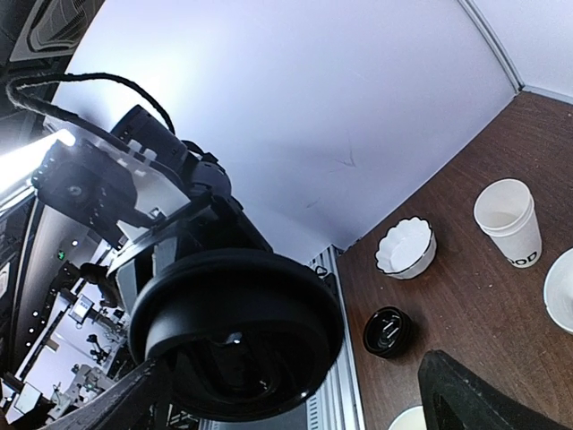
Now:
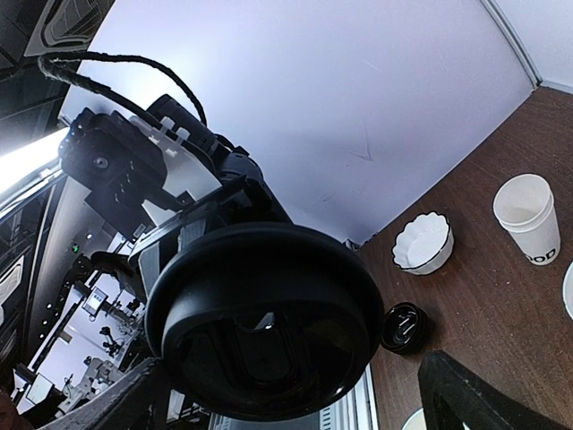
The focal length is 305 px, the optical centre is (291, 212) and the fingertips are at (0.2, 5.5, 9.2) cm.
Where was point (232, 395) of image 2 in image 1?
[211, 401]
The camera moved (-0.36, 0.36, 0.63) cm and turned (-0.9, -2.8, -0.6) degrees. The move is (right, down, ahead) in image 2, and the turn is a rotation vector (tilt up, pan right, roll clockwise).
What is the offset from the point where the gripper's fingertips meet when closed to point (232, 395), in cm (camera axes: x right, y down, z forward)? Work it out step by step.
In image 1: (211, 401)
Lens distortion: too large to triangulate
Depth by eye ~ 9.3 cm
Right of the camera ~ -2.1 cm
Down from the camera ~ 6.5 cm
From the fingertips = (right, down, depth) - fingertips = (-2.1, 6.5, 9.3) - (0.2, 5.5, 9.2) = (-2.3, 1.0, 0.1) cm
Would the fingertips close on that exact spot? maybe
